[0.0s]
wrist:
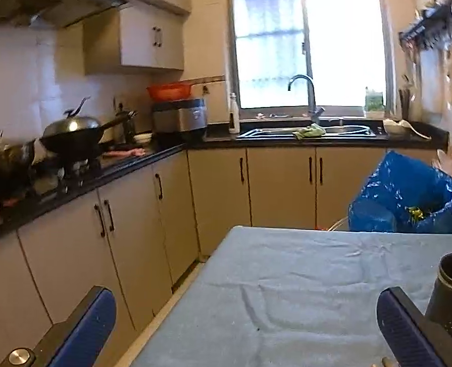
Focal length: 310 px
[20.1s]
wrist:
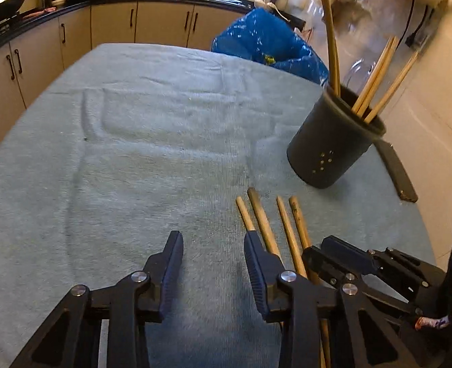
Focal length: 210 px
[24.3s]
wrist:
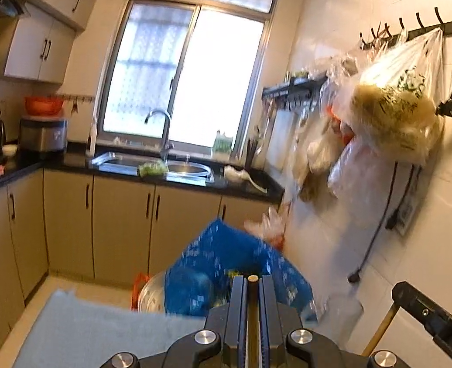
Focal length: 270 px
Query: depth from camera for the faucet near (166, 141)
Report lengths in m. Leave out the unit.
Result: 1.88
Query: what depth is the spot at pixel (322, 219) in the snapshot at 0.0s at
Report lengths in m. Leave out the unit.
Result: 1.60
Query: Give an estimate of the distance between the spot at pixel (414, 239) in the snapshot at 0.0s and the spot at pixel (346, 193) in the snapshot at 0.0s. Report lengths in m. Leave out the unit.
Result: 0.99
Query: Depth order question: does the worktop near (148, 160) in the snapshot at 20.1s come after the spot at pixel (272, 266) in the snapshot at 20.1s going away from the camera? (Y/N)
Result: Y
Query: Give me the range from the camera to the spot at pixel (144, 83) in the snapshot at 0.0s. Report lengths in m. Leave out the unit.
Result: 2.15
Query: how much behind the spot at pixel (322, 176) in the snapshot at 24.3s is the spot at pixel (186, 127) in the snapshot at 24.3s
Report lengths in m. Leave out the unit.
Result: 0.96
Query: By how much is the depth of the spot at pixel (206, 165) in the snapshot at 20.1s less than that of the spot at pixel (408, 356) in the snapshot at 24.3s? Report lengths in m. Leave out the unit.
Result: 0.22
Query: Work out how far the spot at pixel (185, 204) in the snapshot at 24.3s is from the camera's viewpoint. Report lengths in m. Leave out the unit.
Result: 1.45
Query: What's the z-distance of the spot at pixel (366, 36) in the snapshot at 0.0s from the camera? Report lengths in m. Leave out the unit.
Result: 1.81
